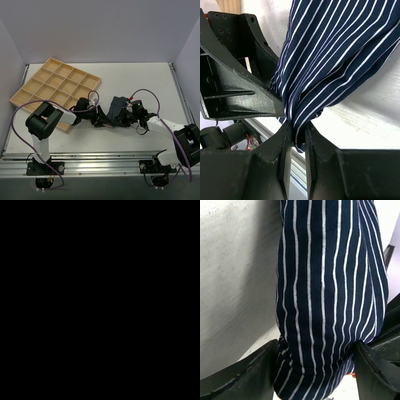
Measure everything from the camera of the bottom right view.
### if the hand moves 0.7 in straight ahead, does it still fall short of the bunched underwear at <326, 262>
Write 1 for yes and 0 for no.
0

